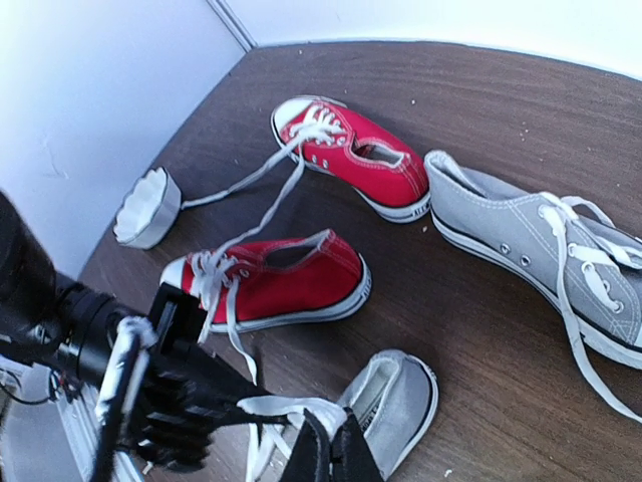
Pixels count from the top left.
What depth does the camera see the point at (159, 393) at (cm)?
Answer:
Looks like 9.4 centimetres.
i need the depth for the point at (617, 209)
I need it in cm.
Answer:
It's 22.0 centimetres away.
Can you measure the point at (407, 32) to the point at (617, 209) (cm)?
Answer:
Just about 40.5 centimetres.
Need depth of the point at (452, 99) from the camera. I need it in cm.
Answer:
36.0 centimetres, roughly.
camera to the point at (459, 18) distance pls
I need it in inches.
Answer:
The depth is 15.2 inches.
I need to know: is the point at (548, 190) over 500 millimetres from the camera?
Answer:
no
